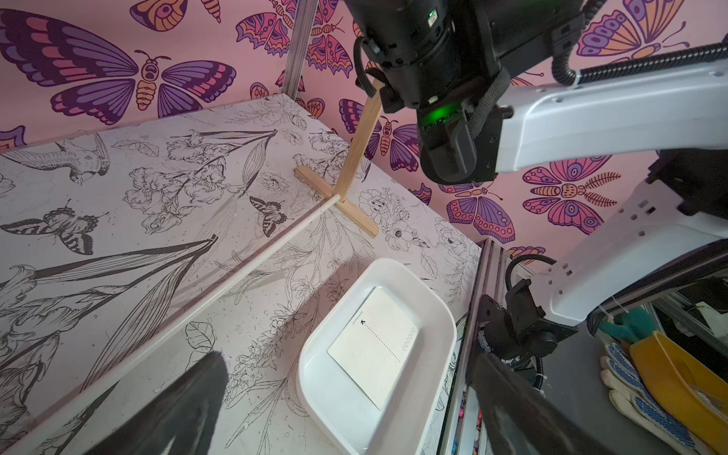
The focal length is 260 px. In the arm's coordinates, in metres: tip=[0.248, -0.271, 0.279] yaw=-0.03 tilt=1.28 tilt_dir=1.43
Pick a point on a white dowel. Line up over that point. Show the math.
White dowel: pixel (206, 301)
Where the gripper would land: (261, 452)
Error right in the image ≈ -0.104 m
Error up in the image ≈ 0.135 m
Image right, in the arm's axes = (cos(yaw), sin(yaw)) = (cos(-0.03), sin(-0.03)) = (1.000, -0.030)
Image up, in the arm's axes = (-sin(yaw), cos(yaw)) = (0.030, 1.000)
Move = error right · image right + error up · image up = -0.104 · (1.000, -0.030) + 0.135 · (0.030, 1.000) = (-0.100, 0.138) m
Target = tip + move = (0.248, -0.271) + (-0.100, 0.138) = (0.148, -0.133) m
Distance to move = √((-0.100)² + 0.138²) = 0.170 m
Lined up to begin with (within 0.02 m)? 0.170 ≥ 0.02, so no
